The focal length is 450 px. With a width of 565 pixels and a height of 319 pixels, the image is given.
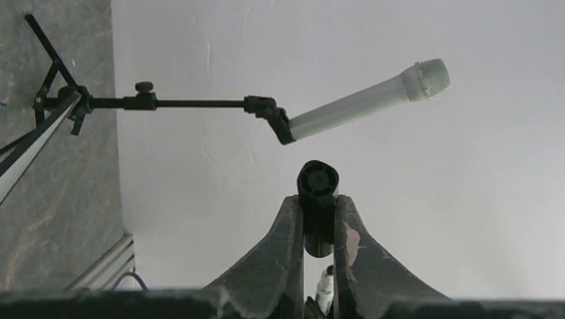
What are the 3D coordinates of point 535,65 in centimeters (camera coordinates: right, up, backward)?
(48.6, 18.0, -80.6)

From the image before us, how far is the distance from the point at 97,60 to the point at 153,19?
5.44 inches

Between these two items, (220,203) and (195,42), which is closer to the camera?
(195,42)

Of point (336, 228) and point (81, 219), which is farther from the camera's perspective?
point (81, 219)

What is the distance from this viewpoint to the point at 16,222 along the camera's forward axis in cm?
57.0

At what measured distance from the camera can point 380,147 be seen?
2.819 ft

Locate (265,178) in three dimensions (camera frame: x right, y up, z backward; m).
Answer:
(-0.030, -0.036, -0.896)

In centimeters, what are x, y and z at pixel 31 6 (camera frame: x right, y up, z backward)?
(-31.4, 19.3, -58.3)

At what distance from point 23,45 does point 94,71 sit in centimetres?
19.6

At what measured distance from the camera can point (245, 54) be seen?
0.855 m

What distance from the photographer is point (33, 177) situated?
60.1 centimetres

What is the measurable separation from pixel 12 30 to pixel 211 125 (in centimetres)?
38.6

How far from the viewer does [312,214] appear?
11.8cm

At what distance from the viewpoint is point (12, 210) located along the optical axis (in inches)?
22.16

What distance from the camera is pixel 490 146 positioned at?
0.839 meters

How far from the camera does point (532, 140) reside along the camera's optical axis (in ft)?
2.717

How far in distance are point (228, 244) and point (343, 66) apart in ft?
1.392

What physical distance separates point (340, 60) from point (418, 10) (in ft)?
0.575

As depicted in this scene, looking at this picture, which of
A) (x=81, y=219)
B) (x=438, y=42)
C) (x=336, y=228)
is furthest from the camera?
(x=438, y=42)

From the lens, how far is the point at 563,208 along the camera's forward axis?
843 mm

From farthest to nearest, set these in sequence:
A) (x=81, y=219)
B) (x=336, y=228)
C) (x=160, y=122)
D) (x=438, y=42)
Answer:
(x=160, y=122), (x=438, y=42), (x=81, y=219), (x=336, y=228)

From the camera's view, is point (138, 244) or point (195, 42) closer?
point (195, 42)

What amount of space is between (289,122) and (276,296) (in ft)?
1.735
